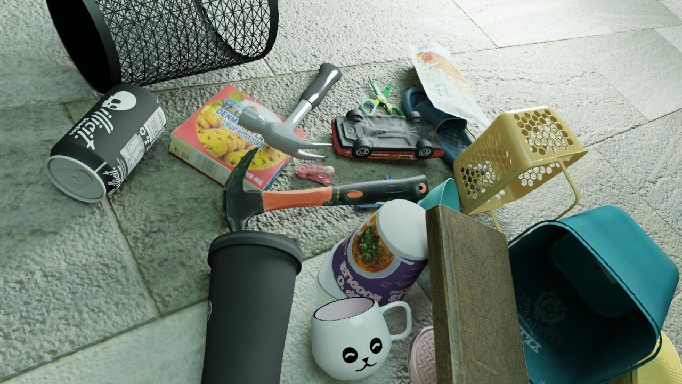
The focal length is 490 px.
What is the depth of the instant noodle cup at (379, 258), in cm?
62.0
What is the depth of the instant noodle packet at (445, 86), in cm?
93.3
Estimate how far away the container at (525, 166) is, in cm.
75.7
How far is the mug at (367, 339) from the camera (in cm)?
55.6
